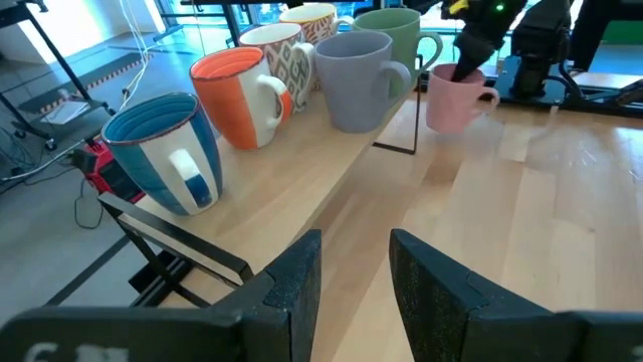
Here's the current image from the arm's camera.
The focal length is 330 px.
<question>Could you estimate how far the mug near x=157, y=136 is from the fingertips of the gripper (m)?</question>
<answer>0.223 m</answer>
